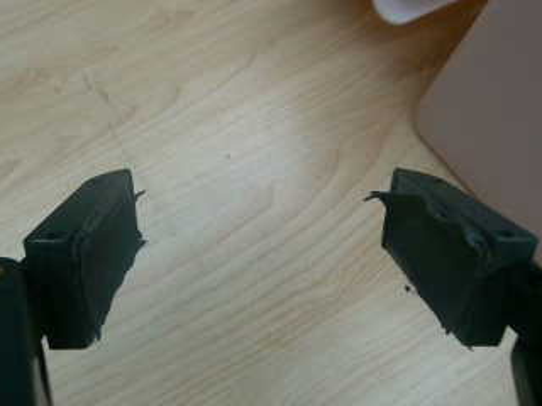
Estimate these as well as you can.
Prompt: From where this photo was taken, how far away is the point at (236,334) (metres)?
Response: 0.194 m

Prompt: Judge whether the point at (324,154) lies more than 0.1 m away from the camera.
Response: Yes

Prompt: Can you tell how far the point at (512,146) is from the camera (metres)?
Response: 0.202 m

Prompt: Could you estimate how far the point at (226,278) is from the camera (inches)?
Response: 8.1 in

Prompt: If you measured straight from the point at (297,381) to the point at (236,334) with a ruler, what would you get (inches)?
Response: 1.5 in

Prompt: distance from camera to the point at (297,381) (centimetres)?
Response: 18.8 cm

